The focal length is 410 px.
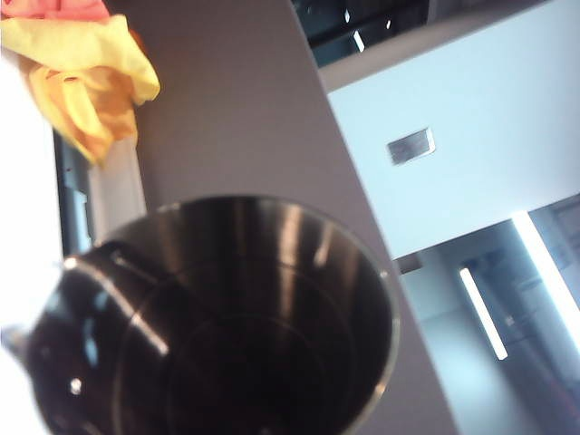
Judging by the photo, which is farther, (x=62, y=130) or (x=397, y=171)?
(x=397, y=171)

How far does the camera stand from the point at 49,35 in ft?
1.57

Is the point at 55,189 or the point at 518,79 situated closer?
the point at 55,189

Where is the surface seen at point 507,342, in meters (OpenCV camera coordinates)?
(2.085, 1.235, 4.064)

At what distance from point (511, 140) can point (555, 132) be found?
0.22 metres

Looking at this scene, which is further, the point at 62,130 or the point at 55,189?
the point at 62,130

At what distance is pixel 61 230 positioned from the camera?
1.542ft

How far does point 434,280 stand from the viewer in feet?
14.40

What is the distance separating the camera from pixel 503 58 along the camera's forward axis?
73.02 inches

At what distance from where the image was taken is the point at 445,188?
209.2cm

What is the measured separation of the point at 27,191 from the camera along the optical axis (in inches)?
17.31

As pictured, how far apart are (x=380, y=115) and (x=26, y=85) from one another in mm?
1607

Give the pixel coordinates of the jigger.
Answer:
(246, 317)

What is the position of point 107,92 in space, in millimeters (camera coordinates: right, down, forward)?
(-271, -178, 597)

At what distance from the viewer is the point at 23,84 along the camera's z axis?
497 millimetres

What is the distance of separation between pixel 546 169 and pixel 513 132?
294 millimetres

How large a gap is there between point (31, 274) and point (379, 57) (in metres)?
1.78

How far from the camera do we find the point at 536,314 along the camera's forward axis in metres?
4.08
